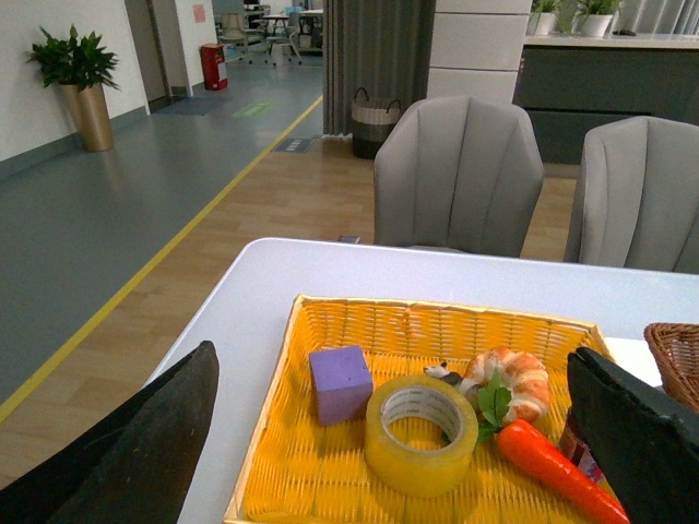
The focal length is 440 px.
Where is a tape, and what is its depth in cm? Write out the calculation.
Pixel: (416, 472)
Endpoints: (413, 496), (427, 376)
Size in the image = √((427 - 413)² + (496 - 376)²) = 121 px
Real size ≈ 11.5 cm
Distance = focal length × real size / size in the image = 440 × 11.5 / 121 = 41.8 cm
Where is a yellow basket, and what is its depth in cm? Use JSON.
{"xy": [304, 474], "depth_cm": 42.6}
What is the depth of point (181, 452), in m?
0.083
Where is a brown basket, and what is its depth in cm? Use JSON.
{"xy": [673, 343], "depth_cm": 53.7}
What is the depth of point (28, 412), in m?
1.404
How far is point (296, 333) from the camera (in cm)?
51.7
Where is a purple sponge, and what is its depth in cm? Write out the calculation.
Pixel: (343, 382)
Endpoints: (337, 349), (348, 419)
Size in the image = √((348 - 337)² + (419 - 349)²) = 71 px
Real size ≈ 7.5 cm
Distance = focal length × real size / size in the image = 440 × 7.5 / 71 = 46.5 cm
